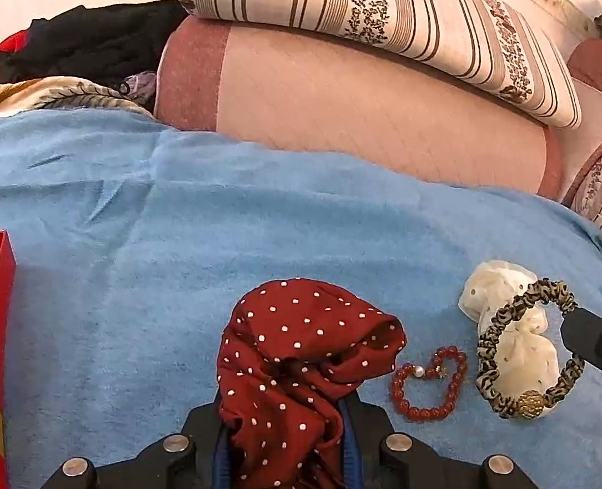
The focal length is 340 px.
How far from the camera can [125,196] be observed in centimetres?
26.3

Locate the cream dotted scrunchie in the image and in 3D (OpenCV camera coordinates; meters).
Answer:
(502, 285), at (0.144, 0.025, 0.211)

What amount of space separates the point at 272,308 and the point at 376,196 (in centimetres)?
30.2

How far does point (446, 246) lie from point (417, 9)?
1.196 ft

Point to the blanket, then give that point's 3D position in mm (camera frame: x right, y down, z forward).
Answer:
(180, 229), at (-94, -13, 255)

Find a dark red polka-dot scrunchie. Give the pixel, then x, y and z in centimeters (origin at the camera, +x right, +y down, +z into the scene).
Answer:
(291, 362), at (-0.3, 3.3, 9.2)

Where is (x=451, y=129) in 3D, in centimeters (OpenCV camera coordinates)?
(25.1, -19.9, 51.0)

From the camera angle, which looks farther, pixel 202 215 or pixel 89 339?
pixel 202 215

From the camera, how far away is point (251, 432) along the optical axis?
0.07 meters

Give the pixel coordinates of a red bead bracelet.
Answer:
(427,409)

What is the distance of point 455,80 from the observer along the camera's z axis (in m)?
0.48

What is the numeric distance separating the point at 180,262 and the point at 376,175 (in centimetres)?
30.4

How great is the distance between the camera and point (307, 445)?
0.08 metres

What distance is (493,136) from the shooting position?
0.53 m

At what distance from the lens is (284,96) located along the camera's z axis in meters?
0.46

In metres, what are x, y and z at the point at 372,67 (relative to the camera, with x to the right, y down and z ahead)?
(0.109, -0.271, 0.462)

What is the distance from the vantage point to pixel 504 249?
0.37 meters

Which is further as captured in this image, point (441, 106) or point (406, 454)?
point (441, 106)

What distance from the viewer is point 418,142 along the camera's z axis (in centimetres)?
51.1

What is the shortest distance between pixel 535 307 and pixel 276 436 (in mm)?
259

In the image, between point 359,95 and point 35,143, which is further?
point 359,95
